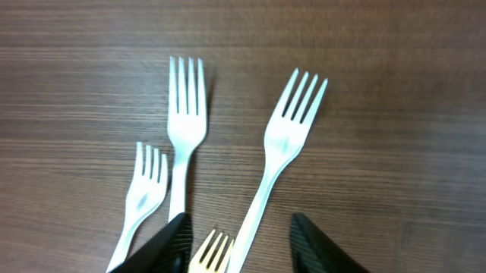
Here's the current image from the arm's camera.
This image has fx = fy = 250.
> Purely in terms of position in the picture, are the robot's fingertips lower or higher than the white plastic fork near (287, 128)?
Lower.
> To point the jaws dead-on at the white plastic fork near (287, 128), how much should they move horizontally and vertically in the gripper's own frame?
3.1 centimeters to the right, then 0.3 centimeters up.
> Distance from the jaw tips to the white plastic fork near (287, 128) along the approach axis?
8.4 centimeters.
